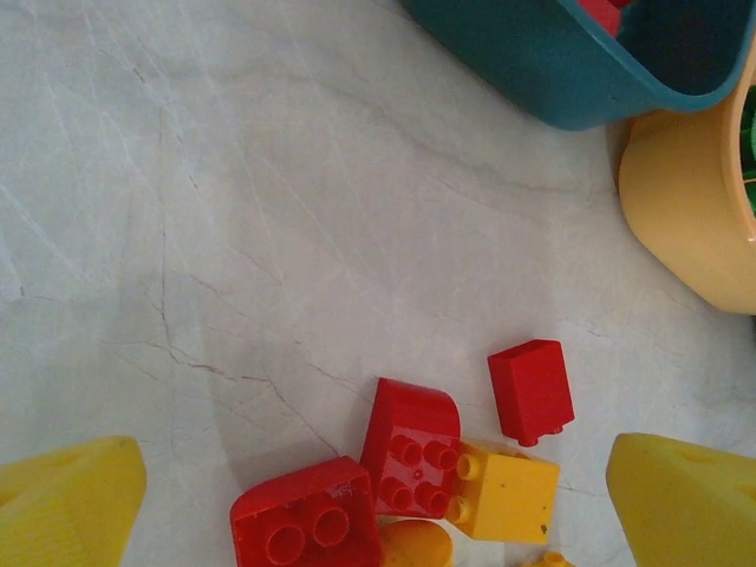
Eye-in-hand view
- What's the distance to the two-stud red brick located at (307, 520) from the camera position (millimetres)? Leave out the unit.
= 153
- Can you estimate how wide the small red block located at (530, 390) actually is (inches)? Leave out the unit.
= 1.4
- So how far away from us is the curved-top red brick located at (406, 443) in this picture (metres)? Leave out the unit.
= 0.167
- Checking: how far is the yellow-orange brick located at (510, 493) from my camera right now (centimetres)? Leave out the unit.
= 17.6
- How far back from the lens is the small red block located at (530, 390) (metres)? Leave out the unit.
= 0.204
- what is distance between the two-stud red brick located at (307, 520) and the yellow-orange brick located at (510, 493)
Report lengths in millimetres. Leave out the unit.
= 78
